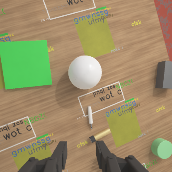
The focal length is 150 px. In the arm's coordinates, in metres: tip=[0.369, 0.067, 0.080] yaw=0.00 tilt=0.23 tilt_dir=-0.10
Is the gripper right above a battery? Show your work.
Battery: pixel (100, 135)
Where the gripper would land: (63, 118)
Offset right in the image ≈ 0.080 m
Offset up in the image ≈ -0.041 m
Image right, in the arm's axes = (cos(yaw), sin(yaw)) = (cos(0.00), sin(0.00)) = (1.000, 0.000)
Image up, in the arm's axes = (-sin(yaw), cos(yaw)) = (0.000, 1.000)
Move = offset right * image right + offset up * image up = 0.080 * (1.000, 0.000) + (-0.041) * (0.000, 1.000) = (0.080, -0.041) m
Target = tip + move = (0.369, 0.067) + (0.080, -0.041) = (0.449, 0.026) m
Length of the move = sqrt(0.080^2 + (-0.041)^2) = 0.090 m
Lined up (within 0.02 m)? 0.090 >= 0.02, so no
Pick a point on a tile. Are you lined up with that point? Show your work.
Tile: pixel (25, 63)
Where the gripper would land: (63, 118)
Offset right in the image ≈ -0.074 m
Offset up in the image ≈ 0.117 m
Image right, in the arm's axes = (cos(yaw), sin(yaw)) = (cos(0.00), sin(0.00)) = (1.000, 0.000)
Image up, in the arm's axes = (-sin(yaw), cos(yaw)) = (0.000, 1.000)
Move = offset right * image right + offset up * image up = -0.074 * (1.000, 0.000) + 0.117 * (0.000, 1.000) = (-0.074, 0.117) m
Target = tip + move = (0.369, 0.067) + (-0.074, 0.117) = (0.295, 0.184) m
Length of the move = sqrt((-0.074)^2 + 0.117^2) = 0.138 m
Lined up (within 0.02 m)? 0.138 >= 0.02, so no
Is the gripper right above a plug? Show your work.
Plug: pixel (90, 116)
Where the gripper would land: (63, 118)
Offset right in the image ≈ 0.059 m
Offset up in the image ≈ 0.002 m
Image right, in the arm's axes = (cos(yaw), sin(yaw)) = (cos(0.00), sin(0.00)) = (1.000, 0.000)
Image up, in the arm's axes = (-sin(yaw), cos(yaw)) = (0.000, 1.000)
Move = offset right * image right + offset up * image up = 0.059 * (1.000, 0.000) + 0.002 * (0.000, 1.000) = (0.059, 0.002) m
Target = tip + move = (0.369, 0.067) + (0.059, 0.002) = (0.428, 0.069) m
Length of the move = sqrt(0.059^2 + 0.002^2) = 0.059 m
Lined up (within 0.02 m)? 0.059 >= 0.02, so no
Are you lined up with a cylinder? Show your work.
Cylinder: pixel (162, 148)
Where the gripper would land: (63, 118)
Offset right in the image ≈ 0.237 m
Offset up in the image ≈ -0.085 m
Image right, in the arm's axes = (cos(yaw), sin(yaw)) = (cos(0.00), sin(0.00)) = (1.000, 0.000)
Image up, in the arm's axes = (-sin(yaw), cos(yaw)) = (0.000, 1.000)
Move = offset right * image right + offset up * image up = 0.237 * (1.000, 0.000) + (-0.085) * (0.000, 1.000) = (0.237, -0.085) m
Target = tip + move = (0.369, 0.067) + (0.237, -0.085) = (0.606, -0.018) m
Length of the move = sqrt(0.237^2 + (-0.085)^2) = 0.252 m
Lined up (within 0.02 m)? 0.252 >= 0.02, so no
